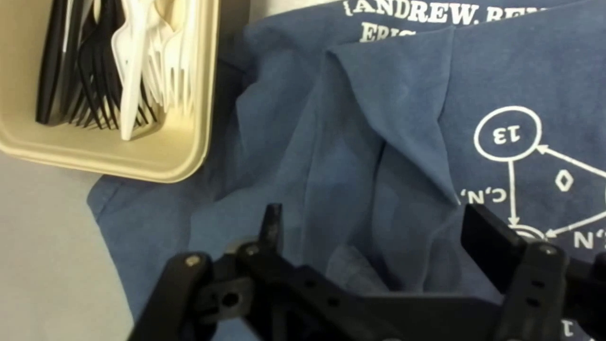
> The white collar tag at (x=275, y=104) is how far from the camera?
not in the image
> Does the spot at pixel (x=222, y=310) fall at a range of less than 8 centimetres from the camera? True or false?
false
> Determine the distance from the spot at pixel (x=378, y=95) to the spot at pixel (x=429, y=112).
3 centimetres
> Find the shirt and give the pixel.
(x=346, y=142)
